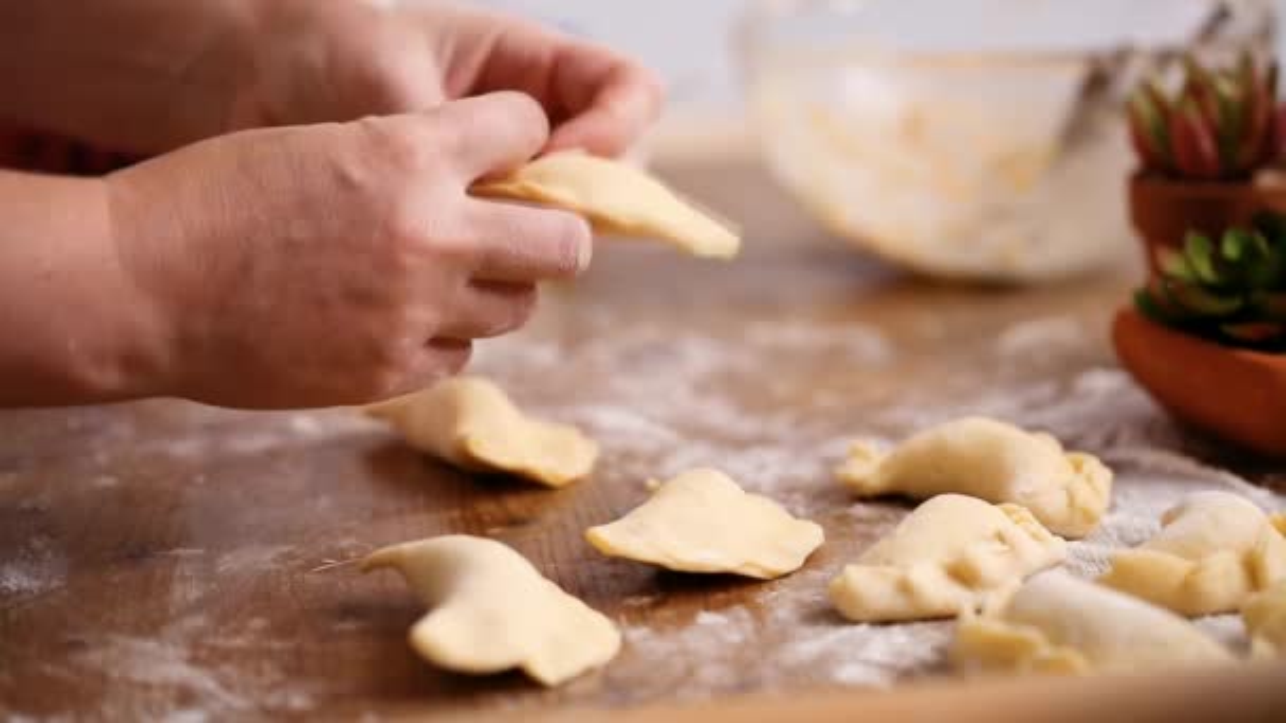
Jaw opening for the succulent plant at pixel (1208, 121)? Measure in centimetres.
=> 6.0
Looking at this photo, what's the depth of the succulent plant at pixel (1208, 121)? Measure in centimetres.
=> 89.2
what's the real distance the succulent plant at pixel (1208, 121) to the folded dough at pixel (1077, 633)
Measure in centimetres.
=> 36.9
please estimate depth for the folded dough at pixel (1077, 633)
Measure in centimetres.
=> 58.7
